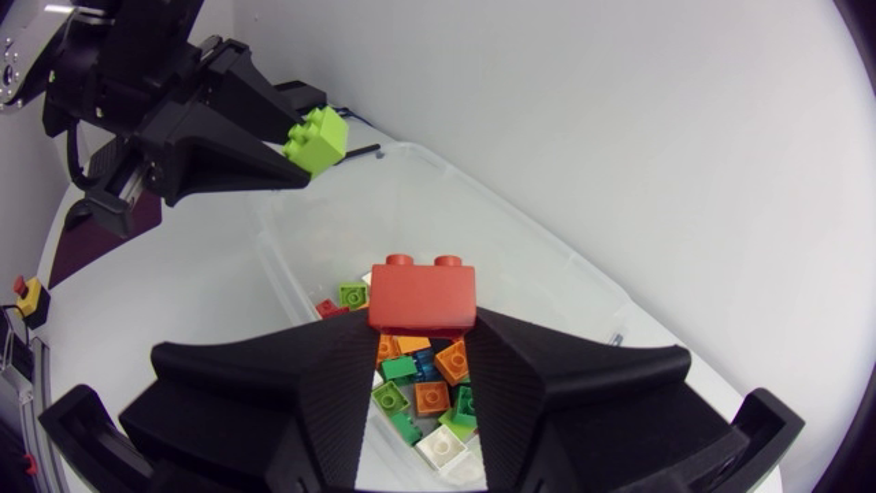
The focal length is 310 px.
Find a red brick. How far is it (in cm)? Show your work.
Pixel: (422, 291)
Edge pixels: (368, 297), (475, 297)
Size in pixels = 475 - 368 = 107 px
Actual size ~ 3.1 cm
Depth = focal length * actual size / size in pixels = 310 * 3.1 / 107 = 9.0 cm
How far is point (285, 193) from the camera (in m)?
0.26
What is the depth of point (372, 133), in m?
0.76
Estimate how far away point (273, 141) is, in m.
0.18
